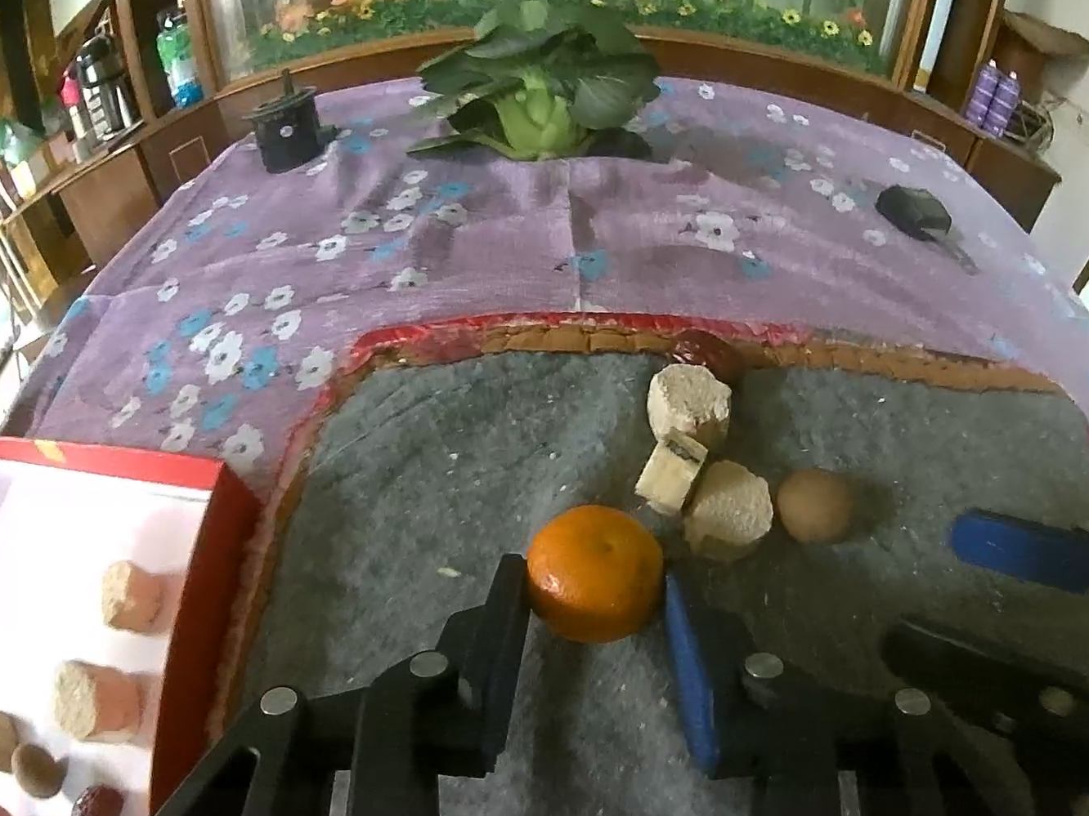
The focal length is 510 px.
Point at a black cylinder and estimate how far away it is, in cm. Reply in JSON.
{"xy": [288, 127], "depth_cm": 29.1}
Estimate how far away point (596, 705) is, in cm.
12.0
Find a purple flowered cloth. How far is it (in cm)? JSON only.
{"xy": [434, 245], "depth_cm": 23.6}
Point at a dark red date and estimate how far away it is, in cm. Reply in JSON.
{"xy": [705, 353], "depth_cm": 16.9}
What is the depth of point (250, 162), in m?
0.330
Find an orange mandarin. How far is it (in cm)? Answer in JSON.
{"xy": [593, 572], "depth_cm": 10.7}
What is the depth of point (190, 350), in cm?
19.4
